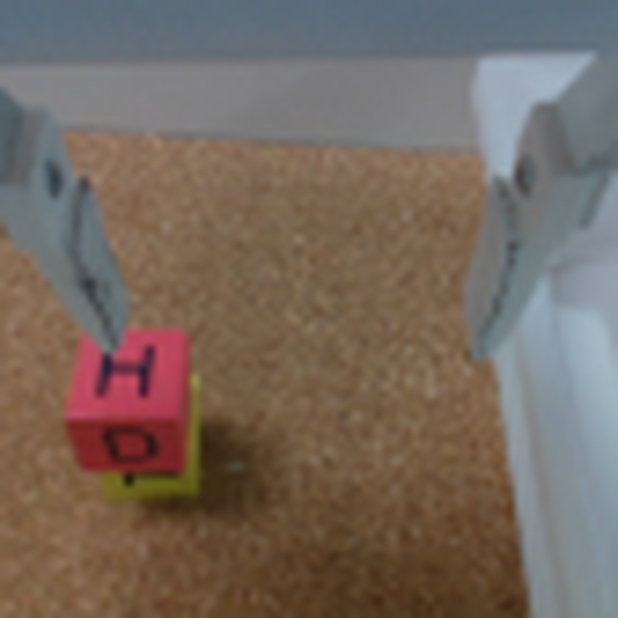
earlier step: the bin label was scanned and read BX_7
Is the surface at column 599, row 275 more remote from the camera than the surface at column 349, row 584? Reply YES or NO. YES
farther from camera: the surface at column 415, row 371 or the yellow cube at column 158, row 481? The surface at column 415, row 371
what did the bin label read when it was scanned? it read BX_7
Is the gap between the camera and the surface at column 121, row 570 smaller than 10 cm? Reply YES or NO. NO
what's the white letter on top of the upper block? the letter on top of it is dark, not white, and it looks like an h.
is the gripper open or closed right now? open
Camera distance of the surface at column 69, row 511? 28.7 cm
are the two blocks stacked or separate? stacked
